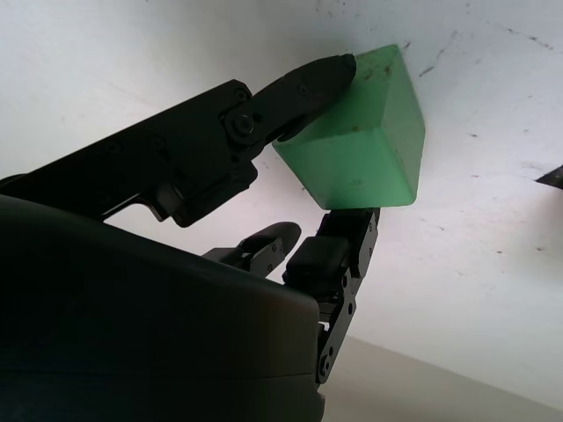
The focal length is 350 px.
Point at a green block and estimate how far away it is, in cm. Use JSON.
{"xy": [354, 158], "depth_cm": 13.6}
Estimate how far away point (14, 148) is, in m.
0.350
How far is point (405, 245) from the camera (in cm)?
28.8
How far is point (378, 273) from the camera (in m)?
0.356
